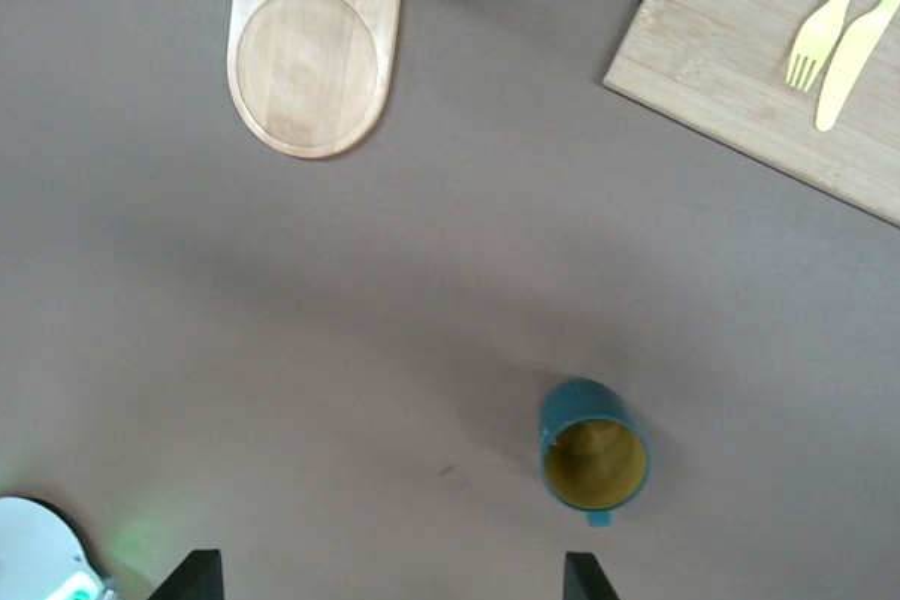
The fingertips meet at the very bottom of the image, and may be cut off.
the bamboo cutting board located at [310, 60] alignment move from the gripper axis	left 0.088 m / up 0.284 m
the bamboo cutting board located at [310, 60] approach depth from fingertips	0.334 m
